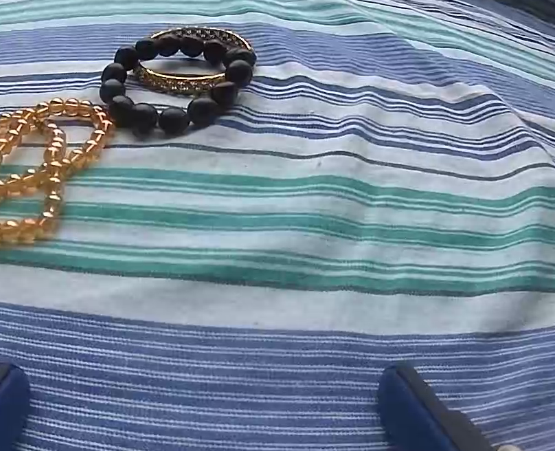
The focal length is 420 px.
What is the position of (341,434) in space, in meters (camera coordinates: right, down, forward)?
(0.019, 0.056, 0.104)

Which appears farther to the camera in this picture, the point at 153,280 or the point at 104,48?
the point at 104,48

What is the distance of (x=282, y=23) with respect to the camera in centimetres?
25.4

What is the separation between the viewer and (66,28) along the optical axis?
231 millimetres

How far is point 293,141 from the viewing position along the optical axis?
0.177 meters

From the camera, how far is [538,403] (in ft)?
0.377

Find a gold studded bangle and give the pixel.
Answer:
(189, 79)

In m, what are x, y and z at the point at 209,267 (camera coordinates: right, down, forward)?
(-0.021, 0.013, 0.132)

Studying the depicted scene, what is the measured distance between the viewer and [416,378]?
102 mm

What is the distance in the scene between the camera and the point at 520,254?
152mm

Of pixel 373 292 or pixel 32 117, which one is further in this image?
pixel 32 117

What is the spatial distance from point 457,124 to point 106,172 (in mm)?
172

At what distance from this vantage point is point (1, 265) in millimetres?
120

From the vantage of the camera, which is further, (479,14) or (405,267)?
(479,14)

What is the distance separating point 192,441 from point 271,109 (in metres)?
0.144

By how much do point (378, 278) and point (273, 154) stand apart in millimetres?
66

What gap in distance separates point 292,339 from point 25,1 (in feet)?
1.091

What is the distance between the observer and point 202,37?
0.214 metres
